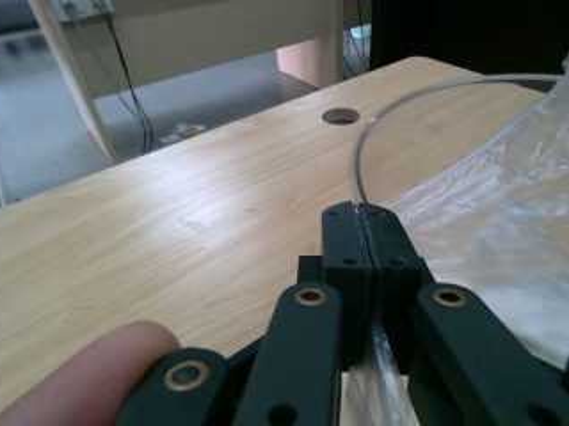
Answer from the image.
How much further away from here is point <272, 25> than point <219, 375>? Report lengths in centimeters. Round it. 163cm
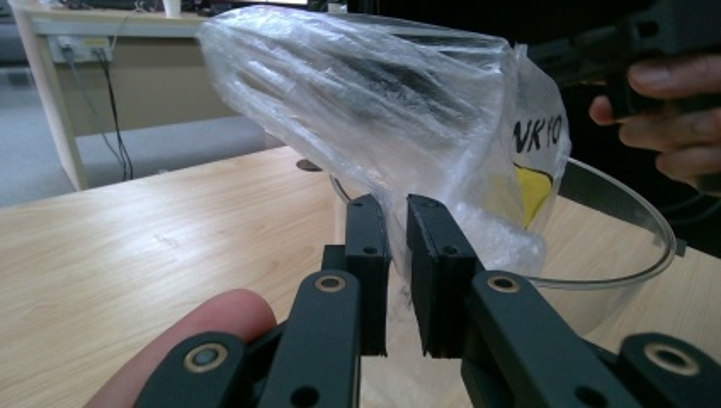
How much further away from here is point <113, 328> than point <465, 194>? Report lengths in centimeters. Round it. 11cm
